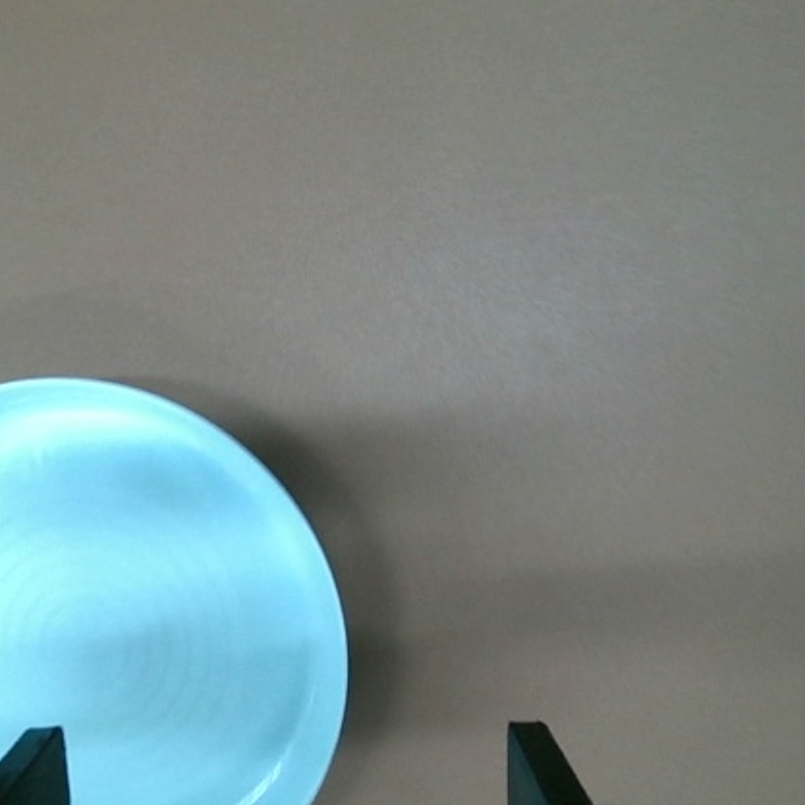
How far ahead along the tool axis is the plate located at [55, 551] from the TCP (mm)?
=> ~95 millimetres
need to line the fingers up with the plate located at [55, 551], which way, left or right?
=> left
